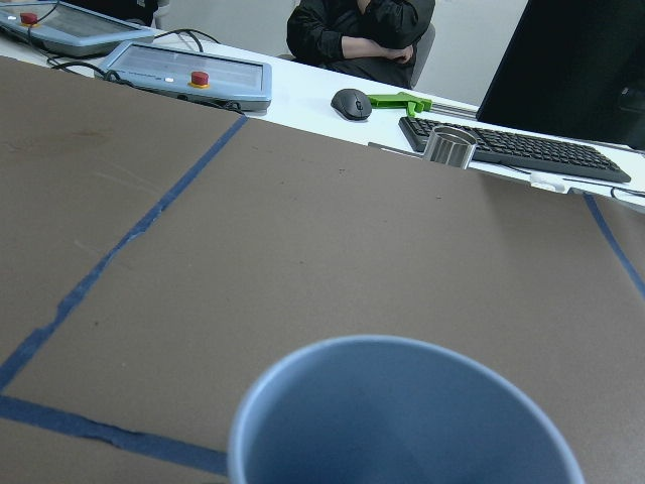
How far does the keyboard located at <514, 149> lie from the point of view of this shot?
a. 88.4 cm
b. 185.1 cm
a.
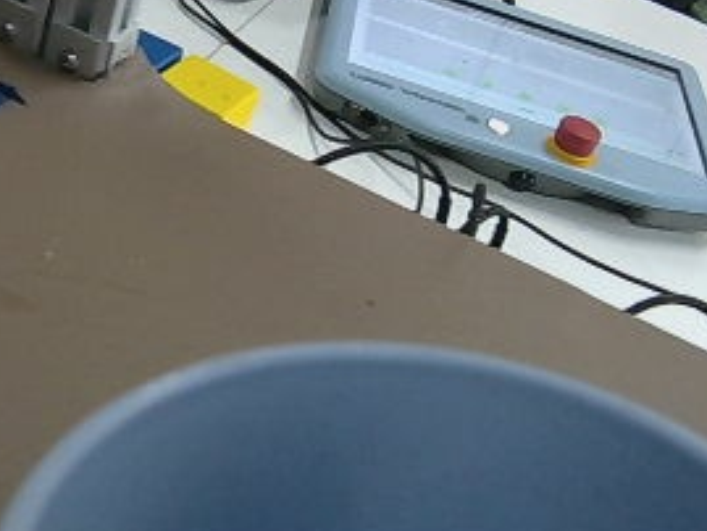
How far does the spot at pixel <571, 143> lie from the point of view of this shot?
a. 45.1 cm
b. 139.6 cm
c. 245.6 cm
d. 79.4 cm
d.
